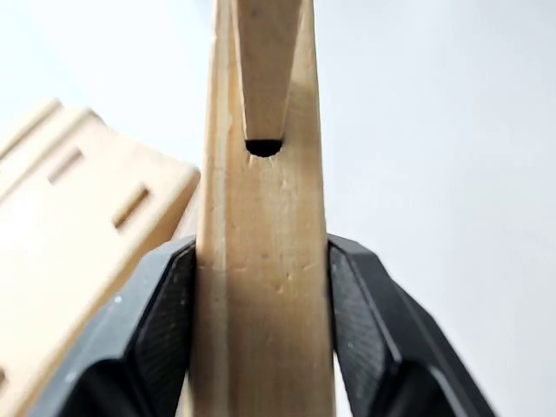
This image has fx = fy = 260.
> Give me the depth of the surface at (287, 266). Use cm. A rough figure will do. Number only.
8
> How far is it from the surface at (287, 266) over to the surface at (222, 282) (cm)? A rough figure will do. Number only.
2
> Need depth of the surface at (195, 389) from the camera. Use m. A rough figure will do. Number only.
0.07
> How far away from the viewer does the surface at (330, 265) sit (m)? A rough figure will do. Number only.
0.08
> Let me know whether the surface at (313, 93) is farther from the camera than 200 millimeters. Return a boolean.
False
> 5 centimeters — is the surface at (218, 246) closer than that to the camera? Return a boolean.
False
